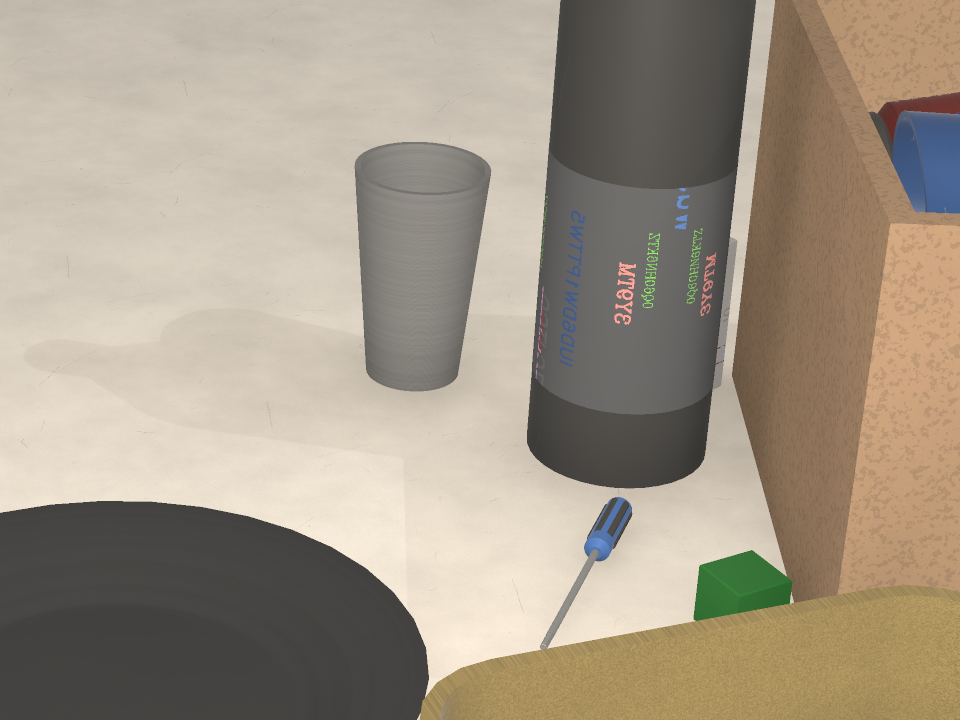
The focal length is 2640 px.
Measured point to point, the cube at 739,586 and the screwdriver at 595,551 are 0.3 feet apart.
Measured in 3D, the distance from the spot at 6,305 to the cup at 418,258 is 0.8 feet.
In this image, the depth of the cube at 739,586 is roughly 3.7 feet.
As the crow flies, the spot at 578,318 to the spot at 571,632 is 0.5 feet.
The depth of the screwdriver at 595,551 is 3.9 feet.
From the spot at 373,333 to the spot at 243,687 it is 0.9 feet.
